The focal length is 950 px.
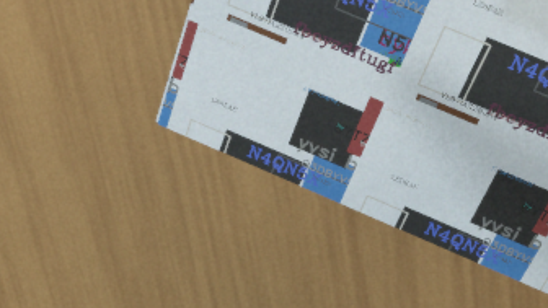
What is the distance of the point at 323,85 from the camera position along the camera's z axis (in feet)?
0.84

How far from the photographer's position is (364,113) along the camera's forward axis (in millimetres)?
257

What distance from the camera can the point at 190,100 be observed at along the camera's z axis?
27.0 centimetres

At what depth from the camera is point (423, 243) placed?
0.936 ft

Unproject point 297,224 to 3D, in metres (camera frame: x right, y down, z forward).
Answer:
(0.007, 0.022, 0.294)

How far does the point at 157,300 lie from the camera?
0.32 metres

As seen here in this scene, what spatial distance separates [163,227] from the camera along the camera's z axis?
1.011 ft

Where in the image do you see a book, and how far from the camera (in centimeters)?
(496, 51), 24.0 centimeters

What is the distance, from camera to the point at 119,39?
0.923 ft

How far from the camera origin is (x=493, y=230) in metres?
0.26
